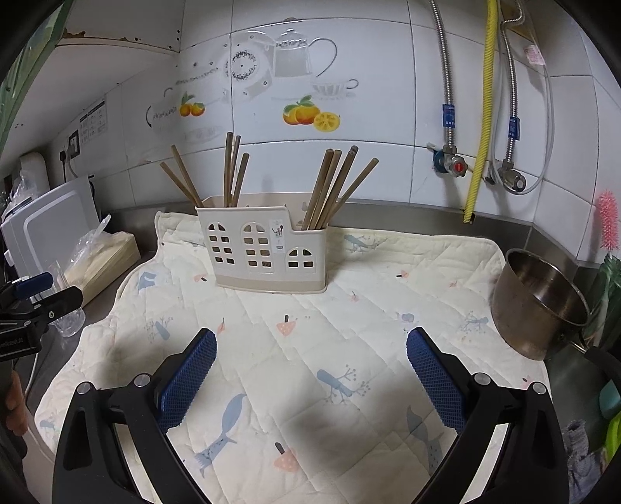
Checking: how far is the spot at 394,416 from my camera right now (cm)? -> 19.5cm.
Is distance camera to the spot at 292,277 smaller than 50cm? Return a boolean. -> True
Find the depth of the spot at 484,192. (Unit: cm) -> 36.5cm.
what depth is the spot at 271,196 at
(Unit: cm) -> 36.0cm.
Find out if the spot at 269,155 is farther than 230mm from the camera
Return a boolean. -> True
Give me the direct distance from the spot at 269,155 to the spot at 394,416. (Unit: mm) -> 444mm.
